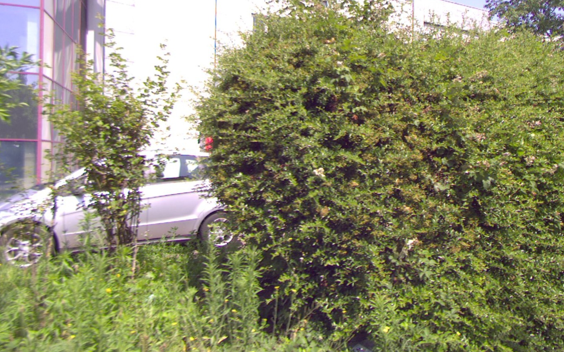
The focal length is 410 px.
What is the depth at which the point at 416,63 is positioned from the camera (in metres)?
3.29

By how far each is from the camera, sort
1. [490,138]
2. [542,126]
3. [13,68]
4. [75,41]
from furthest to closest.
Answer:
[75,41] > [542,126] > [490,138] > [13,68]

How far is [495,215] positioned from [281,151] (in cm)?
153

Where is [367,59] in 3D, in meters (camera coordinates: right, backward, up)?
(0.67, -3.17, 0.88)

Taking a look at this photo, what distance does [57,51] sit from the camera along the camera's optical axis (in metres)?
21.8

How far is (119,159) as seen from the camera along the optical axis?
3464 mm

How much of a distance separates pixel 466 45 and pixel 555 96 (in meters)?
0.89

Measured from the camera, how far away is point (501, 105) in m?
3.21

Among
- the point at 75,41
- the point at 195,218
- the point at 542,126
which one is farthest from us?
the point at 75,41

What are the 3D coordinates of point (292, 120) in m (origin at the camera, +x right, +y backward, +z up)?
(0.08, -2.81, 0.37)

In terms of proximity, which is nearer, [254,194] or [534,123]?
[254,194]

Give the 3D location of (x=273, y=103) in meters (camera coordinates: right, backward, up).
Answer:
(-0.06, -2.77, 0.47)

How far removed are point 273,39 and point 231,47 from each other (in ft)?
2.48

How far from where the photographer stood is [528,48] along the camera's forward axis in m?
4.18

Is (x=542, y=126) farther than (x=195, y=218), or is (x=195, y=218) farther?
(x=195, y=218)

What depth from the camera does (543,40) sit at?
4.28 m

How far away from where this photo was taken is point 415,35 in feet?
12.9

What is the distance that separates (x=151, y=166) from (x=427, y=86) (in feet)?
7.51

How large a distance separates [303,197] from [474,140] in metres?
1.22

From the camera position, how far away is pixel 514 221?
2749 mm

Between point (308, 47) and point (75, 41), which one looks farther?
point (75, 41)

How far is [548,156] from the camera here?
122 inches

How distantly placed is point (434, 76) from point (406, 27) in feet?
1.44
